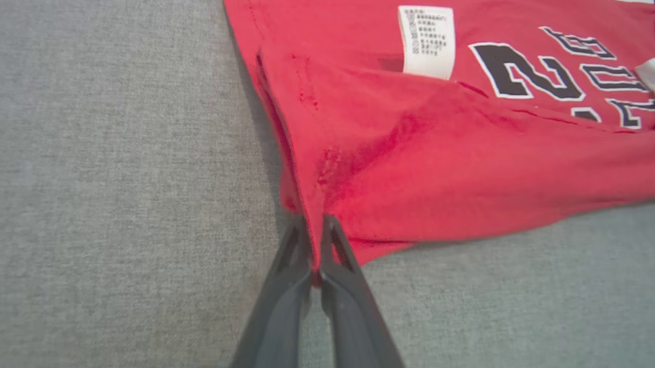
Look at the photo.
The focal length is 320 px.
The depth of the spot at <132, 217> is 11 cm.
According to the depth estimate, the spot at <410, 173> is 14 cm from the camera.
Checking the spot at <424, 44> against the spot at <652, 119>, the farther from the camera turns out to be the spot at <652, 119>.
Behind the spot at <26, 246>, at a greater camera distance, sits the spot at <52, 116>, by 2 cm.
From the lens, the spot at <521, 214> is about 15 cm away.
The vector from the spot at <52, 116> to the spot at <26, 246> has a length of 5 cm.
